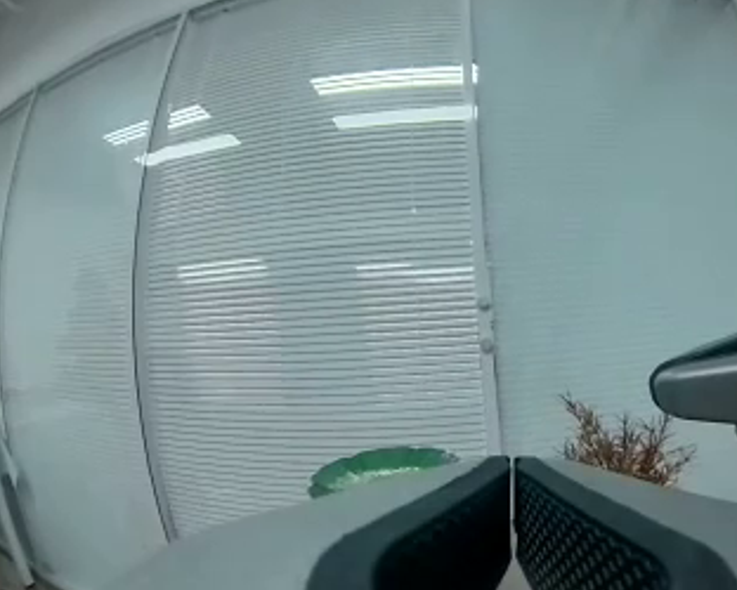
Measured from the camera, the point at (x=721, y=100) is 657 mm away.
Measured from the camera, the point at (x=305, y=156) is 1021 mm away.
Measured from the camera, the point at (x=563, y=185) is 805 mm away.
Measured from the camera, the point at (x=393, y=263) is 923 mm away.
